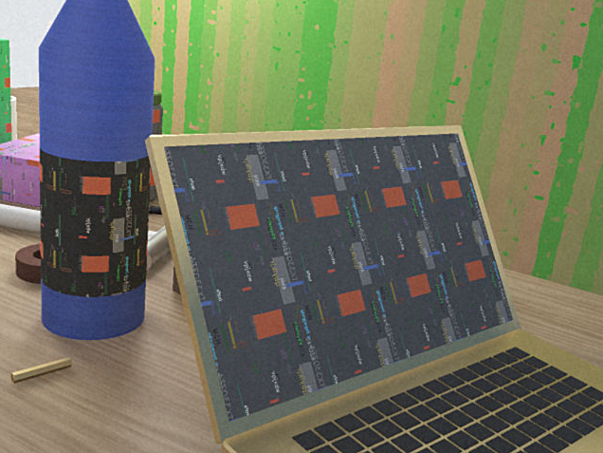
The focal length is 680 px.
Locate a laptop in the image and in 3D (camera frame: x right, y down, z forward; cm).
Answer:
(374, 306), at (6.1, 6.6, 55.6)

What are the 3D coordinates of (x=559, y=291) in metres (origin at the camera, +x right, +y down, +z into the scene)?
(0.310, 0.077, 0.801)

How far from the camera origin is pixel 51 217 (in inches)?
21.60

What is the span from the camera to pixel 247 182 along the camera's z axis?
1.686ft

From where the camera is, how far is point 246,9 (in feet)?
3.725

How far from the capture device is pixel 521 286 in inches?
31.58

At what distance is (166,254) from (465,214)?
12.96 inches

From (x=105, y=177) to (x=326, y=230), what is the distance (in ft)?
0.587

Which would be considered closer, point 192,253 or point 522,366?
point 192,253

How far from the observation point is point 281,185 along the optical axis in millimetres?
532

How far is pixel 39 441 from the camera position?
0.447 m

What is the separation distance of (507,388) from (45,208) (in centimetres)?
40.2

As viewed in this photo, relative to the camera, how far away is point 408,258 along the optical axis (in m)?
0.594

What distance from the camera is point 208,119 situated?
1.225m

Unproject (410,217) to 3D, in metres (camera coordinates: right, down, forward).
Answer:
(0.098, -0.008, 0.609)

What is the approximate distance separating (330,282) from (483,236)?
0.205 meters

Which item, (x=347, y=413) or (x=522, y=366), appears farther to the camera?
(x=522, y=366)

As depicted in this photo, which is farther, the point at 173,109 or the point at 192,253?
the point at 173,109
